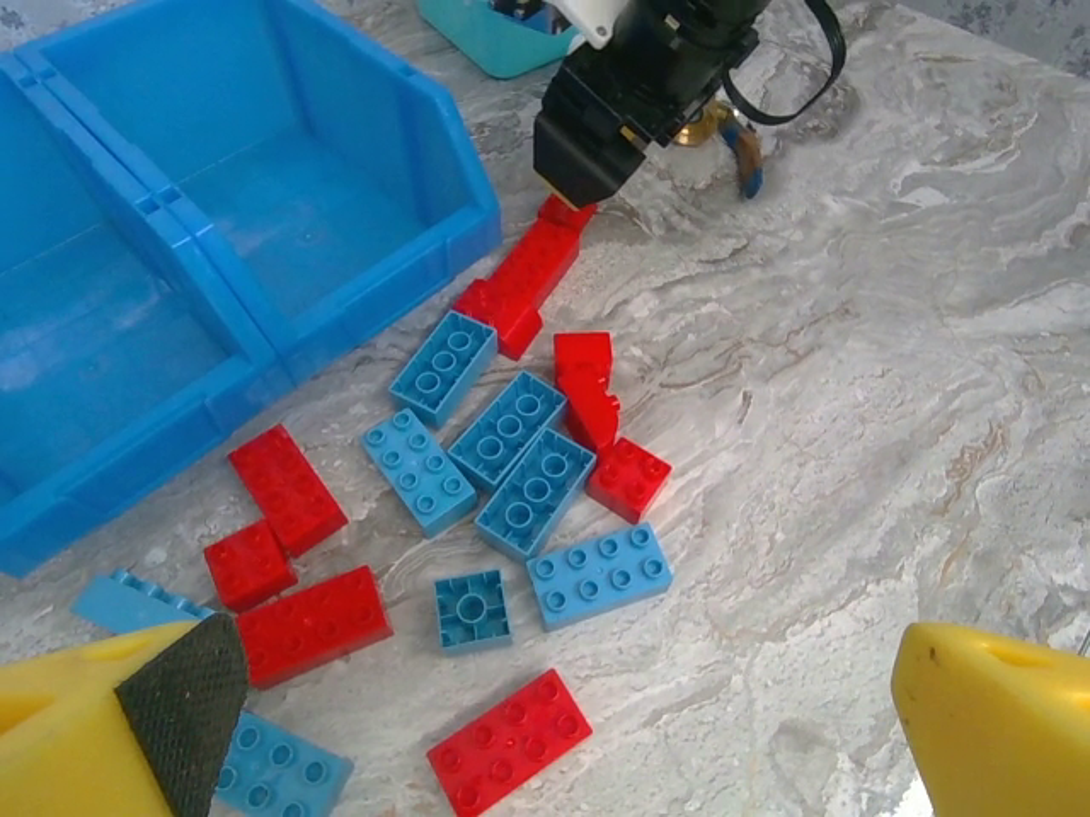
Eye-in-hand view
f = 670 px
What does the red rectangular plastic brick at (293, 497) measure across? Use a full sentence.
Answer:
A grasp on the red rectangular plastic brick at (293, 497) requires a jaw opening of about 0.03m.
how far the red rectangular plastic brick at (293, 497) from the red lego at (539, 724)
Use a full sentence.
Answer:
In the real scene, the red rectangular plastic brick at (293, 497) and the red lego at (539, 724) are separated by 0.16m, point to point.
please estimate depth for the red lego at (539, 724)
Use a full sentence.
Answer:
Seen from the camera, the red lego at (539, 724) lies at a depth of 0.28m.
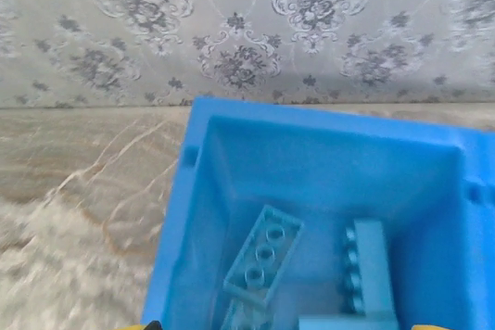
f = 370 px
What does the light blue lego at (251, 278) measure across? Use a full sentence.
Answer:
A grasp on the light blue lego at (251, 278) requires a jaw opening of about 0.03m.
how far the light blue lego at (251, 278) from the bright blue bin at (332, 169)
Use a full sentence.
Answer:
In the real scene, the light blue lego at (251, 278) and the bright blue bin at (332, 169) are separated by 0.09m, point to point.
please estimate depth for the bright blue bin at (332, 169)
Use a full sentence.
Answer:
Seen from the camera, the bright blue bin at (332, 169) lies at a depth of 0.22m.
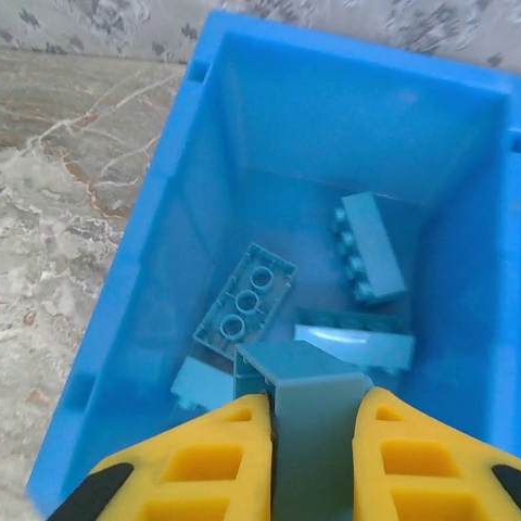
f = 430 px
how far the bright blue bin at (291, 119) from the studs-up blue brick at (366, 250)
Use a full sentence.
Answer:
In the real scene, the bright blue bin at (291, 119) and the studs-up blue brick at (366, 250) are separated by 0.08m, point to point.
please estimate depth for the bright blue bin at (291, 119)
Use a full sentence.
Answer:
Seen from the camera, the bright blue bin at (291, 119) lies at a depth of 0.23m.
